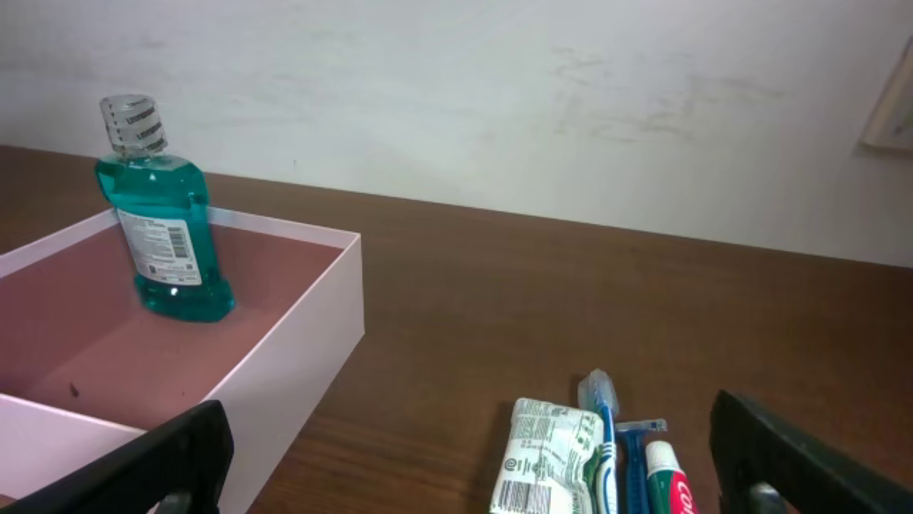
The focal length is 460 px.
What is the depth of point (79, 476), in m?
0.06
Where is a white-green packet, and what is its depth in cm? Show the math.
Position in the image: (557, 430)
Opposite edges: (505, 455), (596, 464)
Size in pixels = √((596 - 505)² + (464 - 455)²) = 91 px
Actual size ≈ 5.2 cm
Distance from the camera = focal length · actual size / size in pixels = 460 · 5.2 / 91 = 26.3 cm
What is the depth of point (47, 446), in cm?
19.5
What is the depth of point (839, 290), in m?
0.51
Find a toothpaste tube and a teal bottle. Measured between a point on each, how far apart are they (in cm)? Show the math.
Toothpaste tube: pixel (666, 480), depth ≈ 25.6 cm
Teal bottle: pixel (150, 180), depth ≈ 31.1 cm
Gap across the image ≈ 36.9 cm
Depth gap = 31.1 - 25.6 = 5.5 cm
Straight-line distance = √(gap across the image² + depth gap²) = √(36.9² + 5.5²) = 37.3 cm
